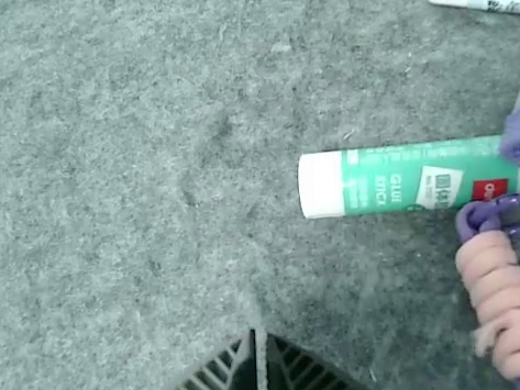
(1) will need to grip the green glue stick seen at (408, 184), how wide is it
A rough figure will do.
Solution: 0.02 meters
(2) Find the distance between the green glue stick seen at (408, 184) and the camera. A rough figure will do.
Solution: 0.14 meters
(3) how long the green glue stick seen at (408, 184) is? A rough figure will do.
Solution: 0.06 meters
